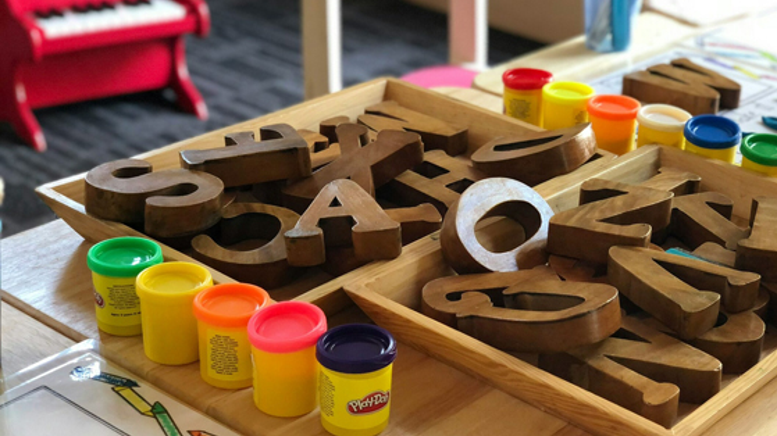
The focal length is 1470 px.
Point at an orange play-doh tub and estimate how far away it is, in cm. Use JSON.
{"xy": [227, 332], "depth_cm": 99.5}
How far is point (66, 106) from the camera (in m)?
2.72
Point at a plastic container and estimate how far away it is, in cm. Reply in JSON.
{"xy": [356, 379], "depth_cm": 95.5}
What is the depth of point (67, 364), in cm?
103.5
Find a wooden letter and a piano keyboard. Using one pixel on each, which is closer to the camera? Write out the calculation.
Wooden letter: at (524, 310), depth ≈ 103.7 cm
Piano keyboard: at (109, 17), depth ≈ 250.0 cm
Compare the depths: 103.7 < 250.0
Answer: wooden letter
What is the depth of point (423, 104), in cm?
138.4
